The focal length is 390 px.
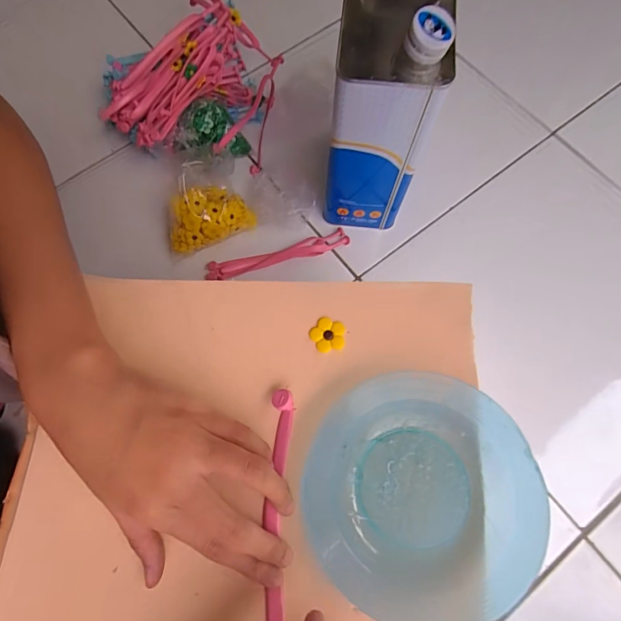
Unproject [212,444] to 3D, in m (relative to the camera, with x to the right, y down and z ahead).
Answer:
(-0.052, 0.071, 0.204)

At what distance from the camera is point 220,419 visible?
0.712ft

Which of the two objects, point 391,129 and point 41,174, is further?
point 391,129

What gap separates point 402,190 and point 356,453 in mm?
359

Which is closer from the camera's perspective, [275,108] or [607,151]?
[275,108]

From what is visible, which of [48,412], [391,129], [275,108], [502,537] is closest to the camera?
[48,412]

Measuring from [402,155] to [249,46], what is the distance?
0.335 metres

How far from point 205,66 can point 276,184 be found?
0.187m

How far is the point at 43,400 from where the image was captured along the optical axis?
0.643 ft

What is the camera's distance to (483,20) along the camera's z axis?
823mm

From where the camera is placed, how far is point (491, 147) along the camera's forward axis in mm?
623

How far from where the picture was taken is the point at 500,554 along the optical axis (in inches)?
8.43

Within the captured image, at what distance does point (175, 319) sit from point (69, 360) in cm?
7.5

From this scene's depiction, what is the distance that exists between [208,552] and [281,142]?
543 millimetres

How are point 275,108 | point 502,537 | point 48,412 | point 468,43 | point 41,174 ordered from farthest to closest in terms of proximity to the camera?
1. point 468,43
2. point 275,108
3. point 41,174
4. point 502,537
5. point 48,412

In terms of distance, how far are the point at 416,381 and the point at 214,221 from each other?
36.9cm

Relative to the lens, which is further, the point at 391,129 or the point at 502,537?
the point at 391,129

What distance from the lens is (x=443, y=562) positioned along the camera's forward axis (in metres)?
0.217

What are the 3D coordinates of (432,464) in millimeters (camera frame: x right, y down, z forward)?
(74, 93, 237)

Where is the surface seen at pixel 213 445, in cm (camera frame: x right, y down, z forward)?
(-5.2, 7.2, 20.3)

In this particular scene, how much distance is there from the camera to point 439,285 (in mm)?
275

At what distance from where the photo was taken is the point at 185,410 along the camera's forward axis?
0.698 ft

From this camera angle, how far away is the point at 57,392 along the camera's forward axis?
19.7cm
